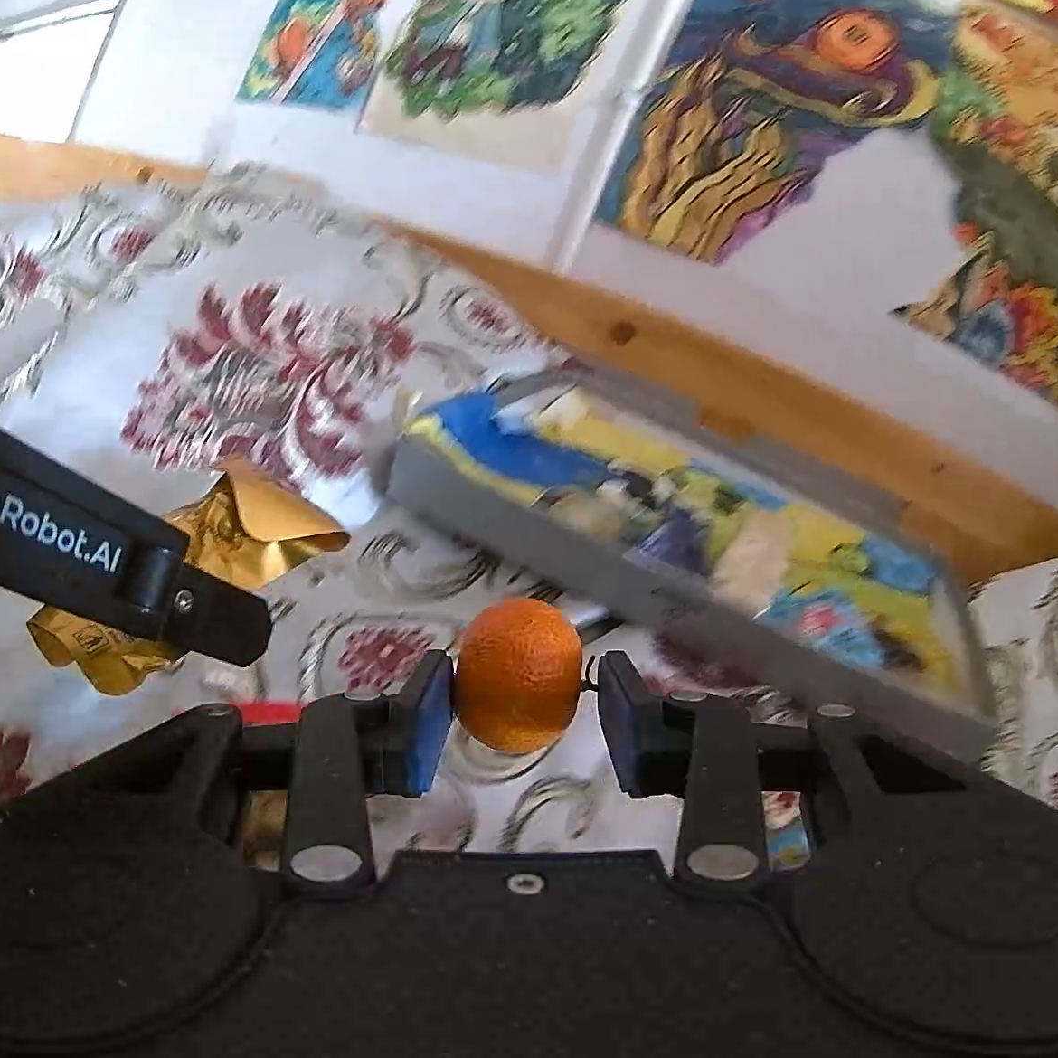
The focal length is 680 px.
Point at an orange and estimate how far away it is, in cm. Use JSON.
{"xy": [520, 656], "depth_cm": 13.5}
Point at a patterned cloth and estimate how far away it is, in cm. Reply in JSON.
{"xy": [148, 333], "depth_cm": 33.2}
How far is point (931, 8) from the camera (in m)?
0.439
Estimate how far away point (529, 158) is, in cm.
62.2
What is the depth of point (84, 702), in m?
0.214
